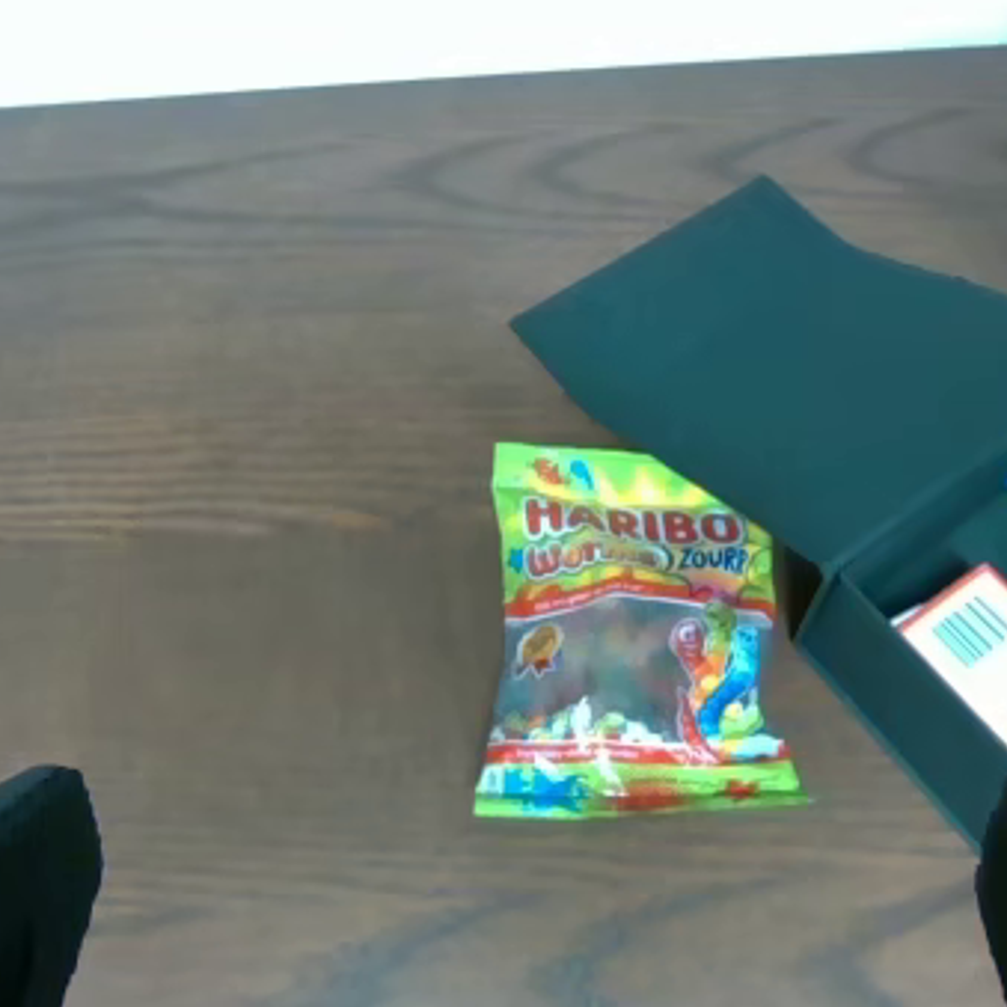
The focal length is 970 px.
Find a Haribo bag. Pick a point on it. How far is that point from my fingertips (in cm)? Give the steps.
Where the fingertips would meet: pixel (519, 820), depth ≈ 9.5 cm
Haribo bag: pixel (637, 565), depth ≈ 44.6 cm
Forward = object depth − fingertip depth = 44.6 − 9.5 = 35.1 cm
Right of the fingertips ≈ 5.1 cm
Down from the fingertips ≈ 0.6 cm
Distance = √(forward² + right² + down²) = √(35.1² + 5.1² + 0.6²) = 35.5 cm
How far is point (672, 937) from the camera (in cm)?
40.0
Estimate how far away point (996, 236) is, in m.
0.58
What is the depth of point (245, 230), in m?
0.60
